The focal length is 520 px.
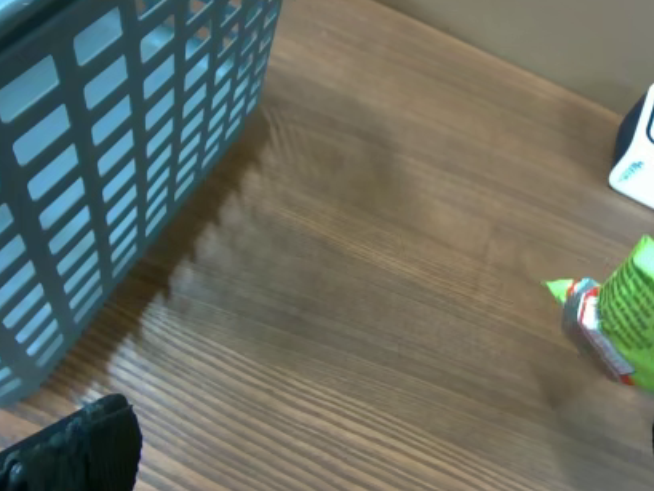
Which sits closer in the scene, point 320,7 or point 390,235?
point 390,235

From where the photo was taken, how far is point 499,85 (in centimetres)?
63.0

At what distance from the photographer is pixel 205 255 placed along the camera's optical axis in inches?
17.13

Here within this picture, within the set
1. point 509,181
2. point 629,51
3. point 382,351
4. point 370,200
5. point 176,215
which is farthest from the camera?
point 629,51

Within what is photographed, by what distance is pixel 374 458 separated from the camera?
1.213 feet

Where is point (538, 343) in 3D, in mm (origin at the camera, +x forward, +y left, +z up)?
(440, -187, -87)

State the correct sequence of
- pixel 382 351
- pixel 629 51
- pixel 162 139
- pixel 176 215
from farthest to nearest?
pixel 629 51
pixel 176 215
pixel 382 351
pixel 162 139

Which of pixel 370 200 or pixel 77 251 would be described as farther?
pixel 370 200

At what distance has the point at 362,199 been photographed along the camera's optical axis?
49.4cm

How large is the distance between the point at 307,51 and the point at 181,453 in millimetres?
436

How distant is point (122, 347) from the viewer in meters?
0.386

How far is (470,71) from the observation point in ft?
2.085

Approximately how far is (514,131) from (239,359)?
16.00 inches

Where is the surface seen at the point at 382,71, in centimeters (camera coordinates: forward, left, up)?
(60.2, -6.7, 20.4)

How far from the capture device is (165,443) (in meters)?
0.356

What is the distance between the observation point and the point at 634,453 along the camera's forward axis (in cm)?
39.8

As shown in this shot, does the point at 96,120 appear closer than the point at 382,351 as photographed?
Yes

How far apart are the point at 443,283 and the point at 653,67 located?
16.33 inches

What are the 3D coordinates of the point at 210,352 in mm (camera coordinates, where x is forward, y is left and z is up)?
(393, 83, -78)

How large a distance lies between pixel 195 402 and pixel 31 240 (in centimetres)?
17.3

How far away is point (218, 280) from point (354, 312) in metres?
0.110

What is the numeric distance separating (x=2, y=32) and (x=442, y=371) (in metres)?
0.353

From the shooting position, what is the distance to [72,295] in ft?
1.051
